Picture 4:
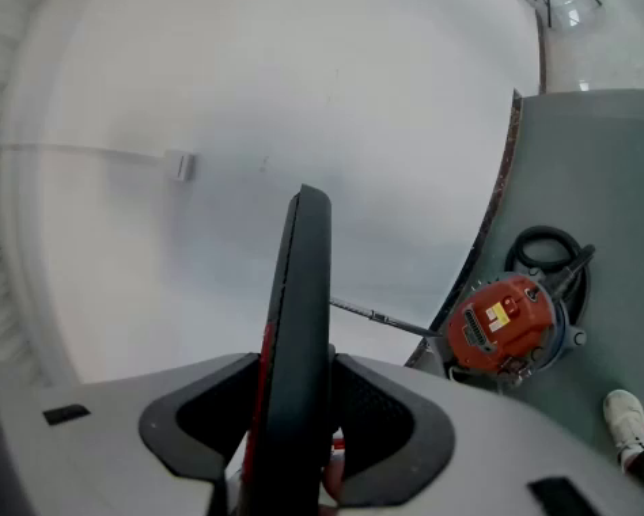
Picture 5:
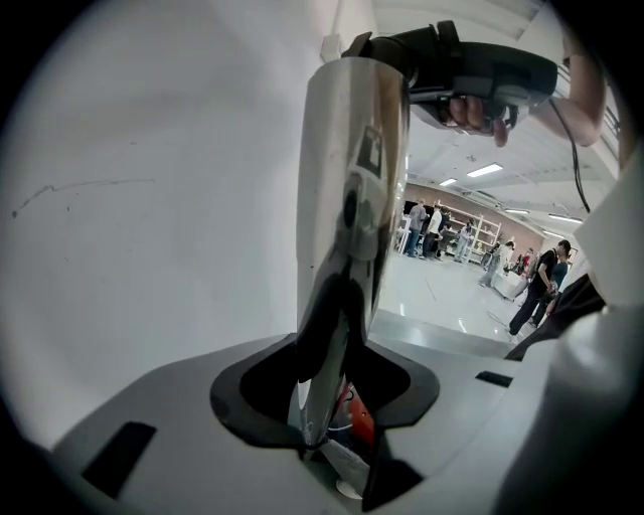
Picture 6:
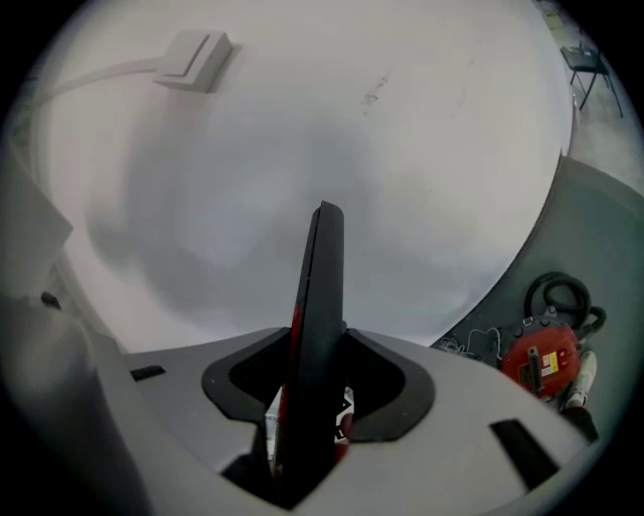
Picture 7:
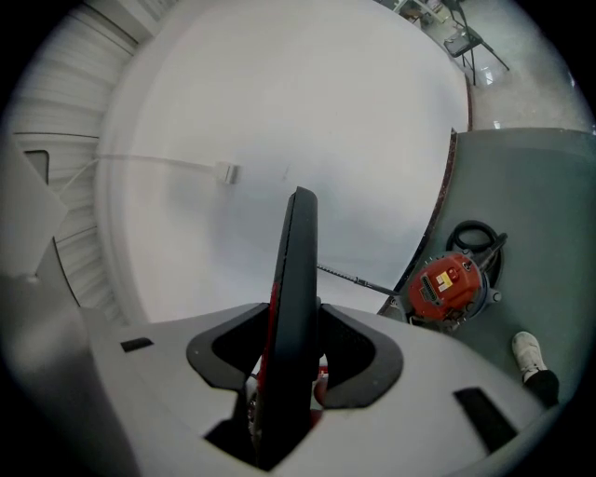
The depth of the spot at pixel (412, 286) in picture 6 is 354mm.
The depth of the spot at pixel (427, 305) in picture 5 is 1902mm.
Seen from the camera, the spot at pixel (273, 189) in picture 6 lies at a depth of 206mm.
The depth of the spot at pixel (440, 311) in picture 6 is 461mm.
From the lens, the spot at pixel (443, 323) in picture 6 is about 553mm away.
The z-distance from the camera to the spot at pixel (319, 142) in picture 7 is 553mm.
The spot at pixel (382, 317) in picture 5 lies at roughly 1327mm from the camera.
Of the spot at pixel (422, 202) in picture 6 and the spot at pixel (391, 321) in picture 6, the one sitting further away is the spot at pixel (391, 321) in picture 6.
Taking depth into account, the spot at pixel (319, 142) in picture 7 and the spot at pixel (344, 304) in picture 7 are 981mm apart.
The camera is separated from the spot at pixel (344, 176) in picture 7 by 612mm.
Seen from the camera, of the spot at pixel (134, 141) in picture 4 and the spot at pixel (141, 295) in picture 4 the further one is the spot at pixel (141, 295) in picture 4.
